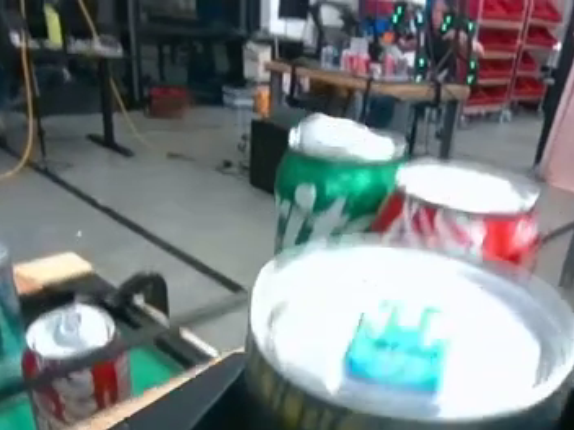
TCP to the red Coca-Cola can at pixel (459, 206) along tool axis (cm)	8
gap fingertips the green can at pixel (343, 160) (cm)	14
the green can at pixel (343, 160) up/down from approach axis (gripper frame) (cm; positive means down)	-3
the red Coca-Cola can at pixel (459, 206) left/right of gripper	right
